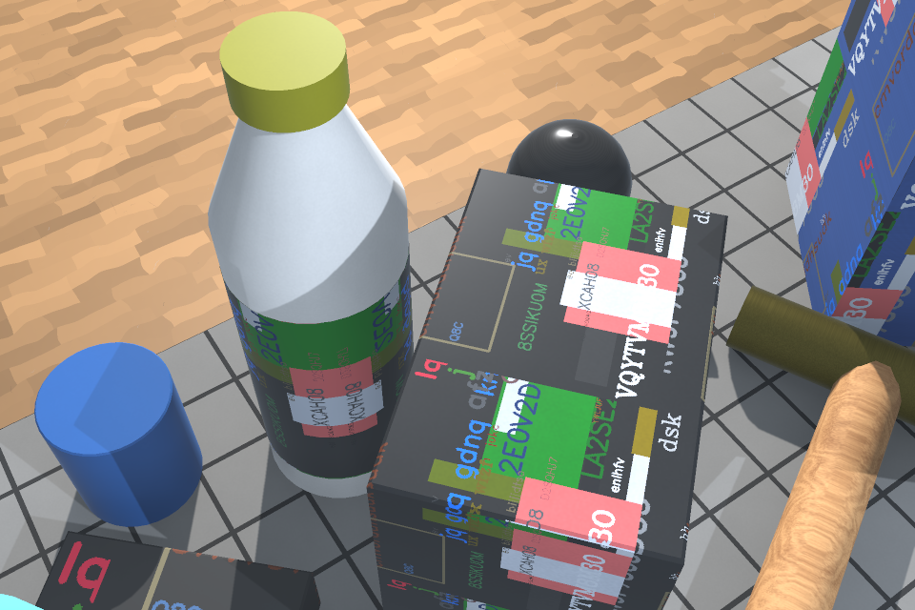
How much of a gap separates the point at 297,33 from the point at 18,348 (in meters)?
1.026

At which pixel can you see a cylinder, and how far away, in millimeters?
(120, 433), 314 millimeters

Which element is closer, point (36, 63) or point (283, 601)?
point (283, 601)

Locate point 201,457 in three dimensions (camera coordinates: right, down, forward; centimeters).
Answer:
(-9.5, 5.7, 36.6)

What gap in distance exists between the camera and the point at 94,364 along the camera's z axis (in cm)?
33.1

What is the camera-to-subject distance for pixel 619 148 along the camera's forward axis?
16.05 inches

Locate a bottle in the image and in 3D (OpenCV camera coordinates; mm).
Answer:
(312, 253), at (-38, -14, 256)

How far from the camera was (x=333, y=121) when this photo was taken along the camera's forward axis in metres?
0.243

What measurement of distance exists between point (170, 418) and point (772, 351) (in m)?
0.226

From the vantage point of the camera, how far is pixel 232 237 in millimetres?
261

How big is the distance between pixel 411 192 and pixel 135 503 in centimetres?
99.0

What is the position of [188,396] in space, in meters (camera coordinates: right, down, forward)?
(-0.106, 0.036, 0.385)

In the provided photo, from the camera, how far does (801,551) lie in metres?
0.322

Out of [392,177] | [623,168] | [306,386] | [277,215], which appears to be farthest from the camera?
[623,168]

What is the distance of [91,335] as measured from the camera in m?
1.154

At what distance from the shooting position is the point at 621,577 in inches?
7.53

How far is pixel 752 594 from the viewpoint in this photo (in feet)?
1.060

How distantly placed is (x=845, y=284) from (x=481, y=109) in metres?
1.070
